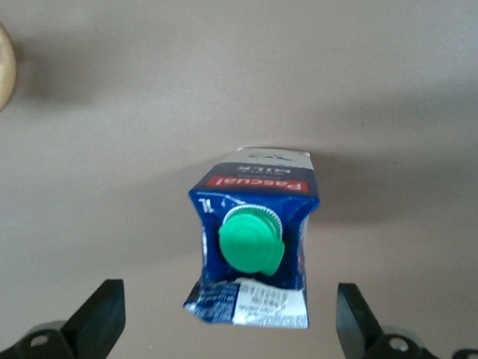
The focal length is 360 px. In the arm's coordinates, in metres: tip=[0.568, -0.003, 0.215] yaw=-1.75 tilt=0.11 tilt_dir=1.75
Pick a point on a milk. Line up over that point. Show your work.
Milk: pixel (253, 236)
Going straight down, the gripper lands at: (239, 277)
Offset right in the picture: about 0.008 m
Offset up in the picture: about 0.024 m
Picture right, in the arm's axes = (cos(yaw), sin(yaw)) = (cos(-1.75), sin(-1.75)) = (-0.178, -0.984)
Picture up, in the arm's axes = (-sin(yaw), cos(yaw)) = (0.984, -0.178)
Move = offset right * picture right + offset up * picture up = 0.008 * (-0.178, -0.984) + 0.024 * (0.984, -0.178) = (0.022, -0.012) m
Goal = tip + move = (0.568, -0.003) + (0.022, -0.012) = (0.590, -0.015) m
Distance to move = sqrt(0.022^2 + (-0.012)^2) = 0.025 m
Lined up before the move (within 0.02 m)? 0.025 >= 0.02, so no
